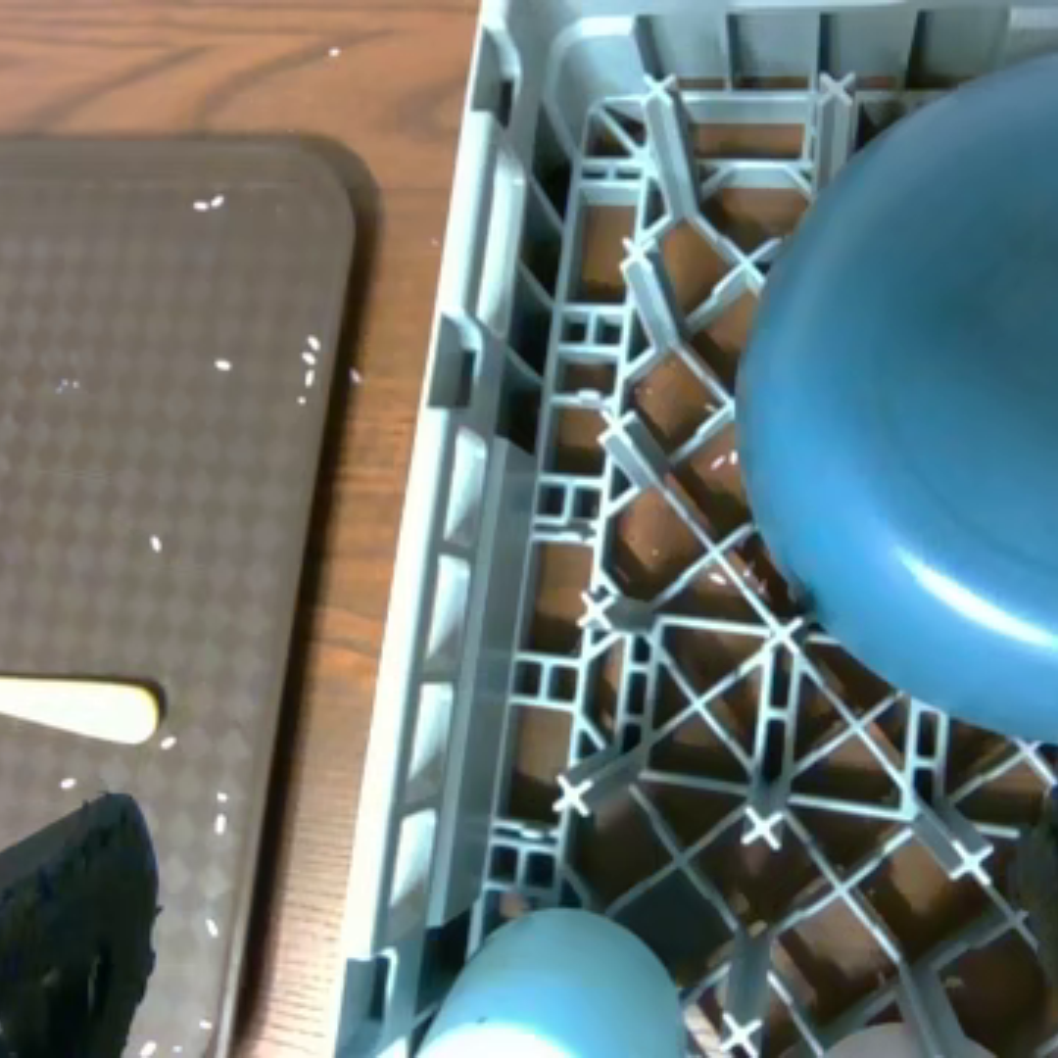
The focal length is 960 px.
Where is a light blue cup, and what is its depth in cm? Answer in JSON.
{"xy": [565, 994], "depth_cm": 24.8}
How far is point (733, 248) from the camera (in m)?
0.350
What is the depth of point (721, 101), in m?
0.365
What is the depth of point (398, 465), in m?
0.393
